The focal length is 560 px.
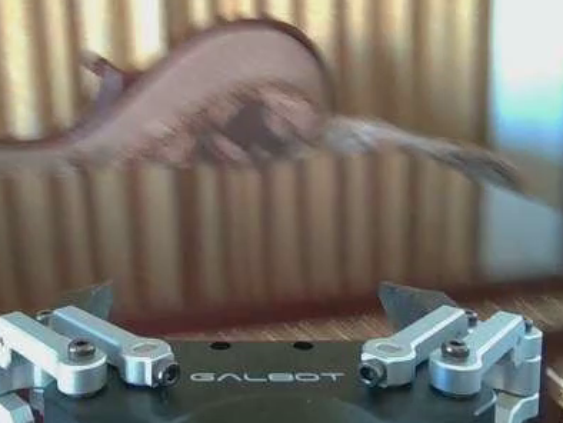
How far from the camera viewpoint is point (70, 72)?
2.26m

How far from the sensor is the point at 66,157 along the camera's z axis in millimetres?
1681

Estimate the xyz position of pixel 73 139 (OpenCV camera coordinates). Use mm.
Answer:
(-697, -242, 1808)

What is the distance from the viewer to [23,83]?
222.1 centimetres

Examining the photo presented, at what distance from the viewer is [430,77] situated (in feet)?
8.74

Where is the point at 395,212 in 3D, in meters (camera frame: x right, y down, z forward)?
(0.104, 0.000, 0.534)

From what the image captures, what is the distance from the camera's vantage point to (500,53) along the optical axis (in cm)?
222.0

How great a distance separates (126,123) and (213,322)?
157.9cm

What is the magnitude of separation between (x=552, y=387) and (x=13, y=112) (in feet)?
7.62

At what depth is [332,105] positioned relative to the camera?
201.1 centimetres

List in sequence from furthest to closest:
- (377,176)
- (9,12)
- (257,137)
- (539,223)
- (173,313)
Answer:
(9,12)
(257,137)
(377,176)
(539,223)
(173,313)

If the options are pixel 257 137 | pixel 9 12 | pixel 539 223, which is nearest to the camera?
pixel 539 223

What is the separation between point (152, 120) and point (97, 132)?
0.641ft

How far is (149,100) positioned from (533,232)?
1.54 meters

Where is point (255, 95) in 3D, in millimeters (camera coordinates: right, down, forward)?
(-80, -354, 1675)

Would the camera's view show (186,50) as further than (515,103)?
No

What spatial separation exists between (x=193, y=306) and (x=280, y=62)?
63.34 inches

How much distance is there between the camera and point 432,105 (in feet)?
8.84

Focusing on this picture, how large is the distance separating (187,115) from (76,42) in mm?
911

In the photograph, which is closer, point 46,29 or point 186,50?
point 186,50

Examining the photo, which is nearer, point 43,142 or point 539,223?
point 539,223

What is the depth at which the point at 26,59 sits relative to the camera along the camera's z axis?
7.214ft

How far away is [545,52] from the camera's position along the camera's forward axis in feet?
6.49
